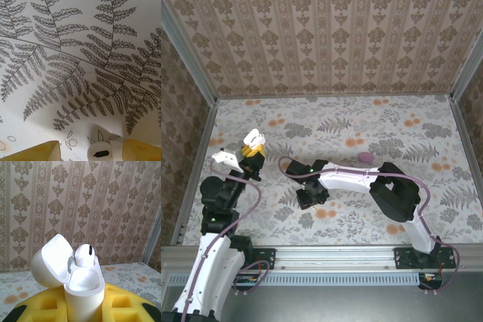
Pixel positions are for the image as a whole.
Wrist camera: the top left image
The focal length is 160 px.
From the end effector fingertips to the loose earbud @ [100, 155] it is 0.3 inches.
